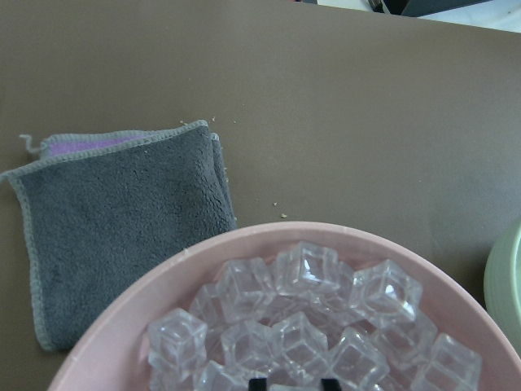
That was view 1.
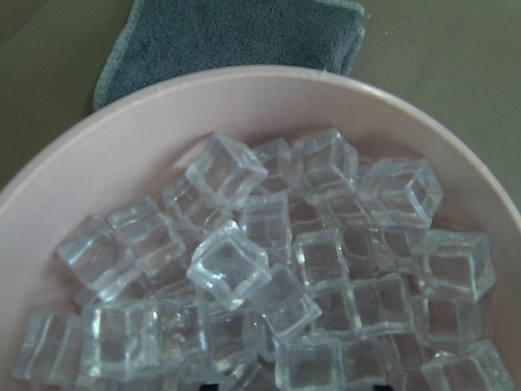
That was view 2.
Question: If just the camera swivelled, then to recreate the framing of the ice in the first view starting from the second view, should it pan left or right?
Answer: Left

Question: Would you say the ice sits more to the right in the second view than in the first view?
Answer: No

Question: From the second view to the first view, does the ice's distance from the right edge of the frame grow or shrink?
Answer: Shrink

